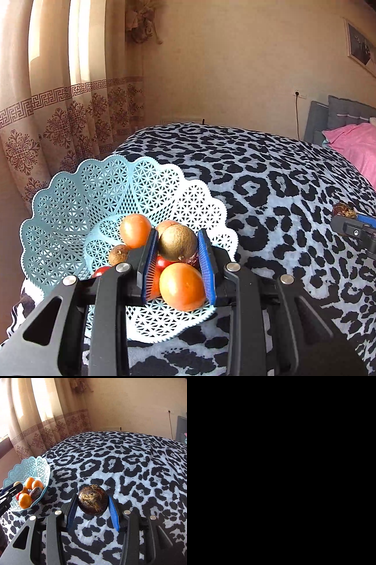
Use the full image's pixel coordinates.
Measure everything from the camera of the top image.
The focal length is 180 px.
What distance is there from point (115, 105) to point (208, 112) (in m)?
0.868

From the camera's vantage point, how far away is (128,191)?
0.774ft

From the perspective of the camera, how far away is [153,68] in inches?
52.24

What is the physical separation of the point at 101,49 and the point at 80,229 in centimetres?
98.6

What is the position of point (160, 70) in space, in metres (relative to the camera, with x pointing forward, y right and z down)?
(1.344, -0.233, -1.063)

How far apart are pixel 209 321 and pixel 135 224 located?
12.4 cm

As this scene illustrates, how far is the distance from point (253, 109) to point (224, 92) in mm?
317

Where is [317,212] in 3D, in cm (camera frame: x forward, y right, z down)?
(26.2, 23.8, 4.4)

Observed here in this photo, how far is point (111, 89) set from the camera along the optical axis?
963mm

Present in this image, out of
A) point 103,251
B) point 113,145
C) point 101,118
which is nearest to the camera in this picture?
point 103,251

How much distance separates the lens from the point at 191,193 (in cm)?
22.9

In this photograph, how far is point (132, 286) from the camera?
7.0 centimetres

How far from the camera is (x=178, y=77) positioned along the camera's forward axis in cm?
138.2

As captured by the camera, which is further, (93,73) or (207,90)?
(207,90)

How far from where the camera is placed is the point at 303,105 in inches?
55.31

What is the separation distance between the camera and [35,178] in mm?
392

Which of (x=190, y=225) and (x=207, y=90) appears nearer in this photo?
(x=190, y=225)
